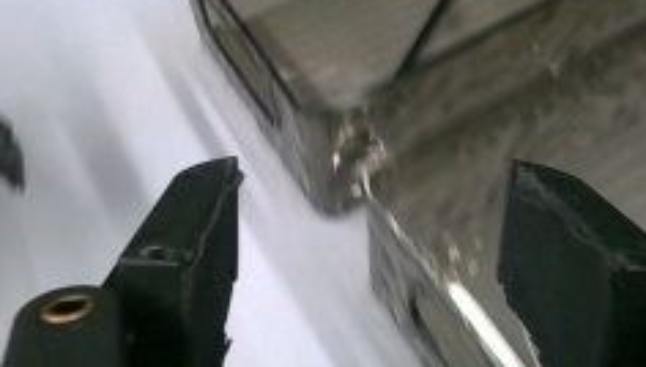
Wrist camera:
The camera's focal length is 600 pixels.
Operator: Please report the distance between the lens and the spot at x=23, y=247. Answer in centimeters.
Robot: I'd estimate 28.2 cm.
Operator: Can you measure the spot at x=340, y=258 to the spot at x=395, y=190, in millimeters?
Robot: 60 mm or so.
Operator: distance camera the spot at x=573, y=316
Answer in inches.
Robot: I'd say 3.1 in.
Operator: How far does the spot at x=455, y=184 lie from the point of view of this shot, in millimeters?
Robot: The depth is 242 mm.
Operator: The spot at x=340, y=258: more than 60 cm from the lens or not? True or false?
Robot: false
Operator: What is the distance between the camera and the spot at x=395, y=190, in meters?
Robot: Around 0.215 m.
